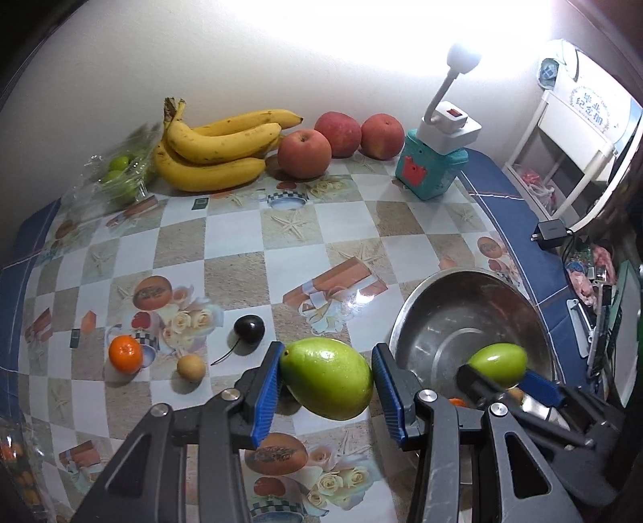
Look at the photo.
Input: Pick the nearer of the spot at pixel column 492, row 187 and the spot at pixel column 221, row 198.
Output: The spot at pixel column 221, row 198.
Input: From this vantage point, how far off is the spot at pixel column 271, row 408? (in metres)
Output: 0.085 m.
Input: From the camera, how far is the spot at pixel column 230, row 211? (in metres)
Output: 0.277 m.
